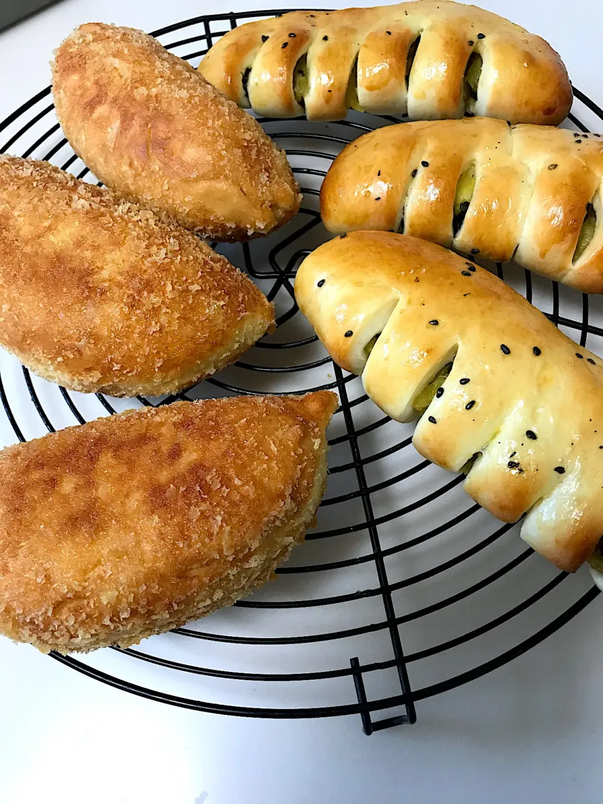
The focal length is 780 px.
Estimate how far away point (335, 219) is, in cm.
33.8
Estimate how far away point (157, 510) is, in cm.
27.1
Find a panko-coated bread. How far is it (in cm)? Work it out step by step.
Location: (168, 135)
Edges: (57, 51), (284, 223)
Size in pixels = √((284 - 57)² + (223 - 51)²) = 285 px
Actual size ≈ 12.0 cm
Distance from the camera = focal length · actual size / size in pixels = 780 · 12.0 / 285 = 32.8 cm
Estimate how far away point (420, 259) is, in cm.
30.4
